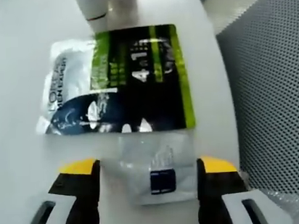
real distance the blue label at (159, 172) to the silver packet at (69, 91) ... 120 mm
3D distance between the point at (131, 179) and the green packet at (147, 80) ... 92 mm
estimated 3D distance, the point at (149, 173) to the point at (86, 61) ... 131 mm
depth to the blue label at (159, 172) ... 126 mm
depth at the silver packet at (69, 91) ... 146 mm
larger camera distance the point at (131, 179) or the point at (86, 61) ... the point at (86, 61)
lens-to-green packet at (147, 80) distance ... 144 mm
